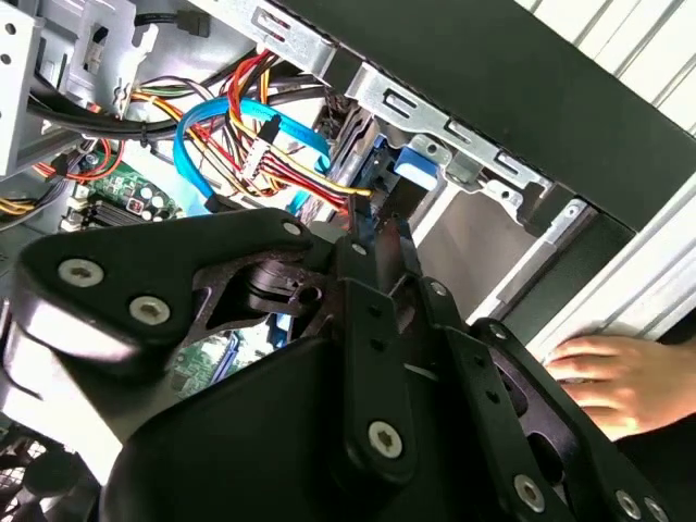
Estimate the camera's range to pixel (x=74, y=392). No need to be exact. 6 centimeters
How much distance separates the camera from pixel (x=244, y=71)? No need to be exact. 17 centimeters
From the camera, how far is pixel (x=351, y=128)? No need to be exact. 23 centimeters
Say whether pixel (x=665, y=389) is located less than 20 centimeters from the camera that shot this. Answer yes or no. no
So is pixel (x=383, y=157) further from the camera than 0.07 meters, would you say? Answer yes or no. yes
